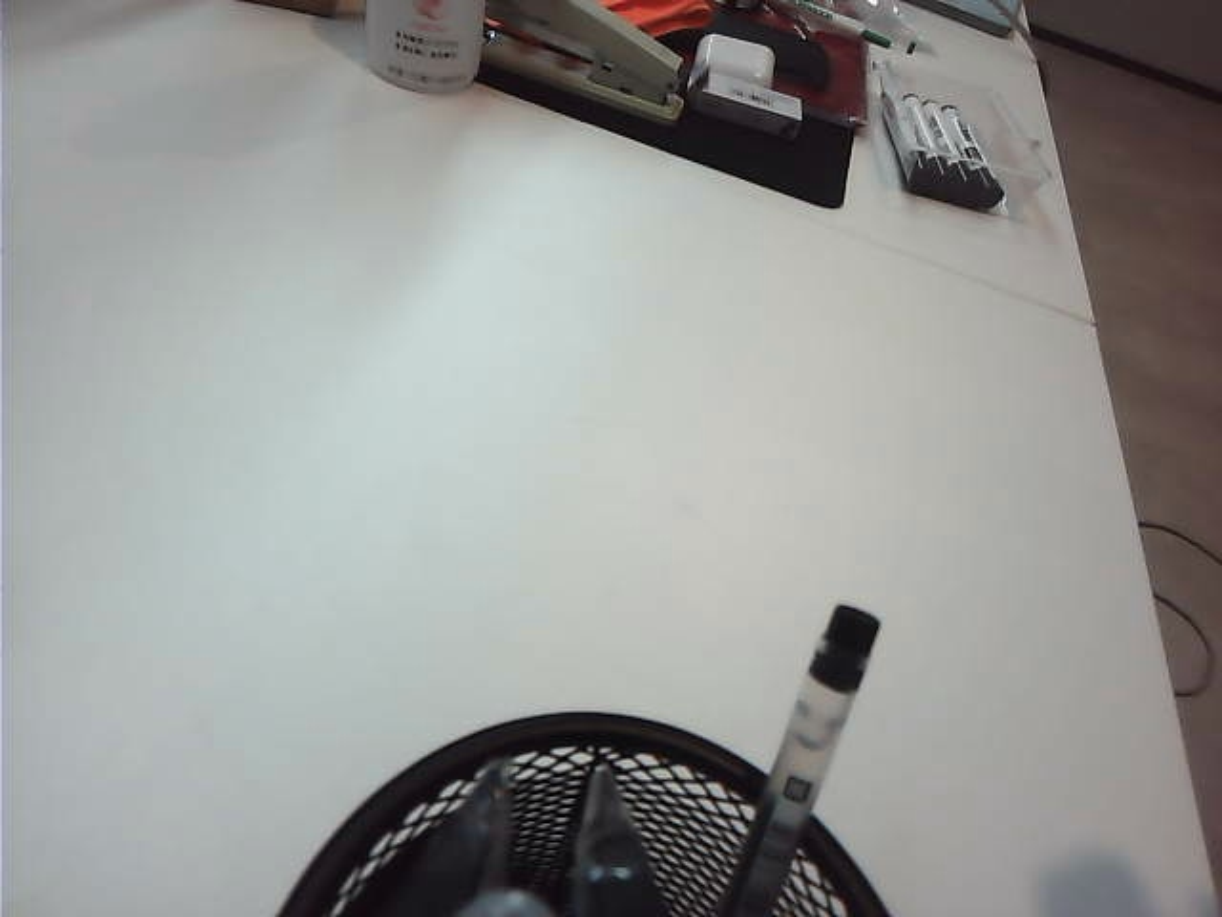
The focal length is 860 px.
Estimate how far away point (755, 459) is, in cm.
34.4
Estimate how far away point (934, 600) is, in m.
0.314
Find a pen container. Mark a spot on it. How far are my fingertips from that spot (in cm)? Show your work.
Where the fingertips would meet: at (542, 808), depth ≈ 9.5 cm
Pen container: at (965, 153), depth ≈ 60.0 cm
Forward = object depth − fingertip depth = 60.0 − 9.5 = 50.5 cm
Right of the fingertips ≈ 24.2 cm
Down from the fingertips ≈ -25.0 cm
Total distance = √(forward² + right² + down²) = √(50.5² + 24.2² + (-25.0)²) = 61.3 cm
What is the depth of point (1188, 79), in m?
4.114
